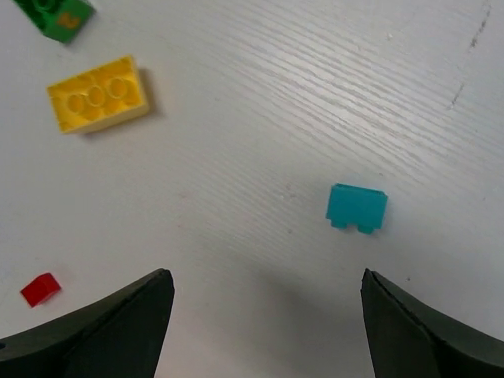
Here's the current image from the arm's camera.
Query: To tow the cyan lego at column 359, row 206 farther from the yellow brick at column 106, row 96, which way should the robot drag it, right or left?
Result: right
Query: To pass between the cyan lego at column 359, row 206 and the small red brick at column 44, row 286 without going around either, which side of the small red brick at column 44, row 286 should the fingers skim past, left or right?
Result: right
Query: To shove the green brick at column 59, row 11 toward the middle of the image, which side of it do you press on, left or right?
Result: left
